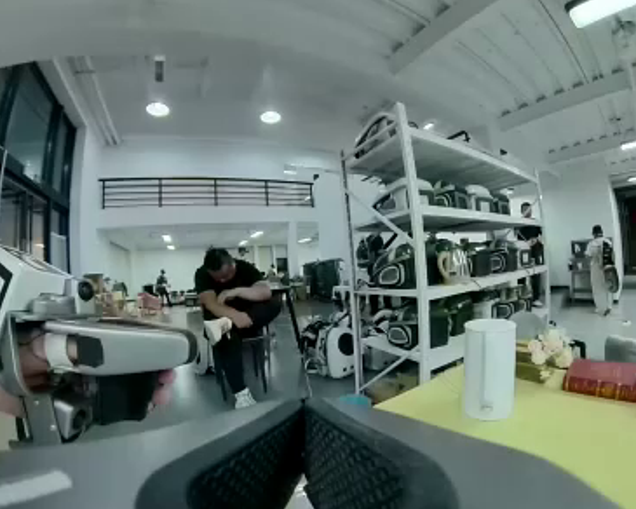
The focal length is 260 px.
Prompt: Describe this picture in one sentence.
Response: A wide-angle view of a bright indoor workspace shows a seated person, a white rack full of equipment, and a yellow-topped table holding a white cylindrical object, flowers and a red book, with dark gripper jaws in the foreground.

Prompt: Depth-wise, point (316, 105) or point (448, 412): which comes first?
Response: point (448, 412)

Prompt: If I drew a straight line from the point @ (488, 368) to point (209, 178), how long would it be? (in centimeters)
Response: 754 centimeters

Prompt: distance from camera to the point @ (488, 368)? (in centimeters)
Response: 52 centimeters

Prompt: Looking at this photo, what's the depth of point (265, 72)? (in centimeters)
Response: 463 centimeters

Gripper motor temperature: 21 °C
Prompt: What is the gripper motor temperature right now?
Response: The gripper motor temperature is 21 °C.

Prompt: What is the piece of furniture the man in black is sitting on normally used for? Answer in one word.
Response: Sitting

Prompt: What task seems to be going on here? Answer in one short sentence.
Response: It isn't clear, but the gripper may be about to handle something on the table.

